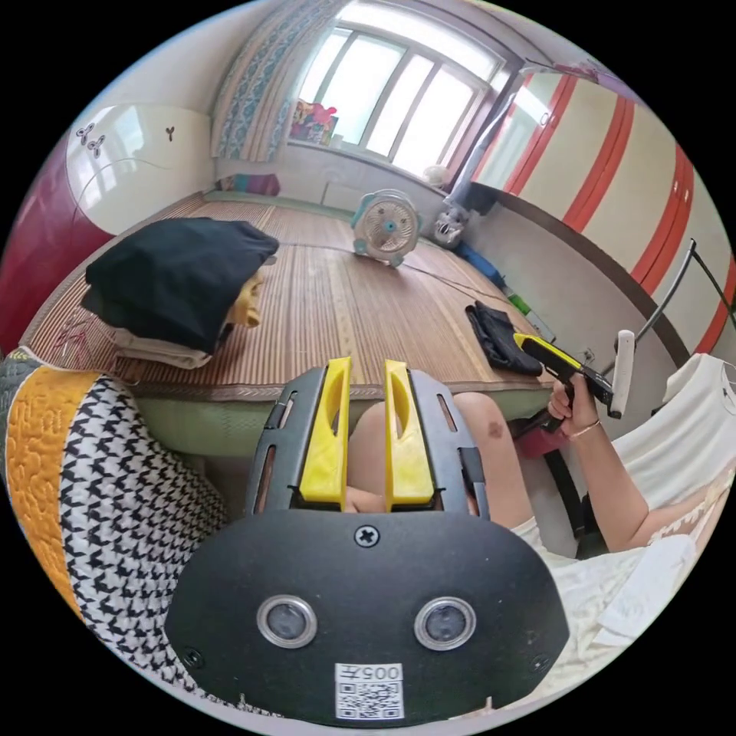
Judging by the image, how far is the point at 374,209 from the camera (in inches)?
32.79

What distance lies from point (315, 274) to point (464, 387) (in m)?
0.631

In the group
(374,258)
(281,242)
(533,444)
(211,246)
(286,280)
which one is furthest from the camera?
(533,444)

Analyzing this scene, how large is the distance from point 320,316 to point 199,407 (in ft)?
1.246

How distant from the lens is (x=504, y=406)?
2.334ft

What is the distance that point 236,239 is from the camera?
0.379 m

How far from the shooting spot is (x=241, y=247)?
373mm

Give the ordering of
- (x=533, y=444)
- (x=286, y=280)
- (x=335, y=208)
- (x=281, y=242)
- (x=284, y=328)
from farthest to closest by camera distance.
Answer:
(x=335, y=208)
(x=533, y=444)
(x=281, y=242)
(x=286, y=280)
(x=284, y=328)

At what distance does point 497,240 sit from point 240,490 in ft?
8.909

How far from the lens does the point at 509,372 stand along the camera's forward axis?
77.0 centimetres

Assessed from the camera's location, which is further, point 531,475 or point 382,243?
point 531,475

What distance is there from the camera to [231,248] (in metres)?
0.354

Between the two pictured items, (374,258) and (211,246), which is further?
(374,258)

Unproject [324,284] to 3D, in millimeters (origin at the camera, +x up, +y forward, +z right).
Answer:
(299, 682, -156)

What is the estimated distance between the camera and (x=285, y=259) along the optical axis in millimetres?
718

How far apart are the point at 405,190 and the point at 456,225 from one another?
0.607 m

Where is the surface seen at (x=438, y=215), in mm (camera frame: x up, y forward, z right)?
(1626, 1824, 705)

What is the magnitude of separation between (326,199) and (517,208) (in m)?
1.731

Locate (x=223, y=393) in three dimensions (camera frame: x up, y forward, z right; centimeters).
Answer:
(-4.0, 35.6, -28.3)

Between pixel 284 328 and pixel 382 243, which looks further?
pixel 382 243

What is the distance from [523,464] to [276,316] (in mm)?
1806

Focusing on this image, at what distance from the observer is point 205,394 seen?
0.340 metres

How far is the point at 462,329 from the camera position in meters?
0.847
